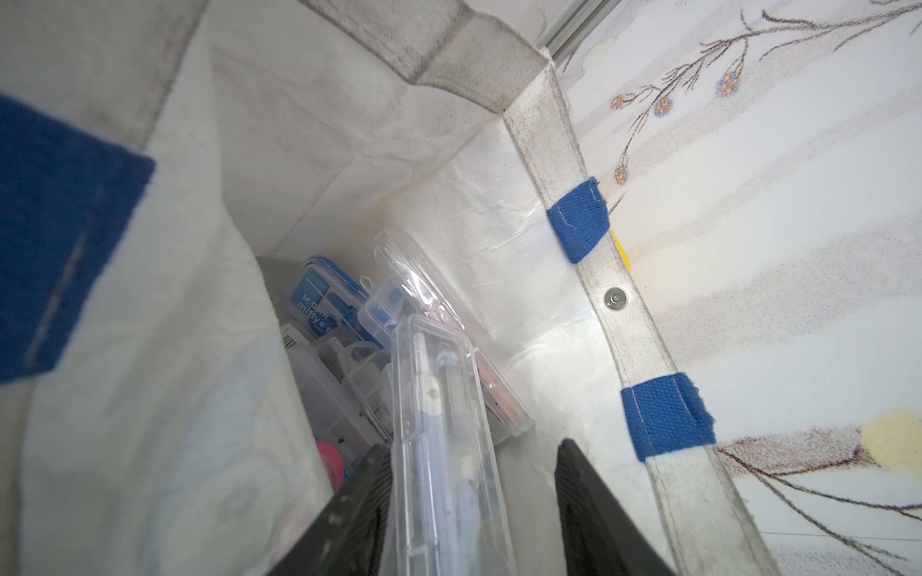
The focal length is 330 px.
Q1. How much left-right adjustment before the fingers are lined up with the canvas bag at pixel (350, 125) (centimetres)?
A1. left 4.6 centimetres

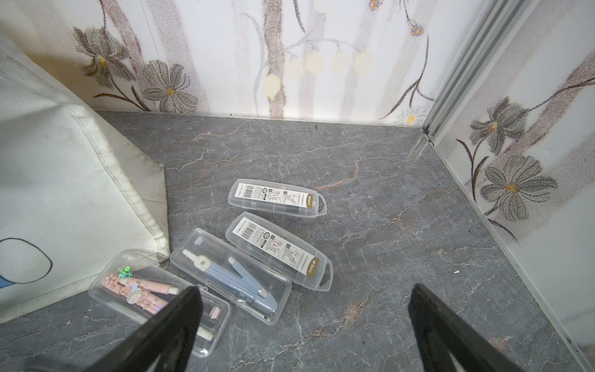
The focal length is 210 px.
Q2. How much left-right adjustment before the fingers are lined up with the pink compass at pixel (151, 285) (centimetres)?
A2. left 16.0 centimetres

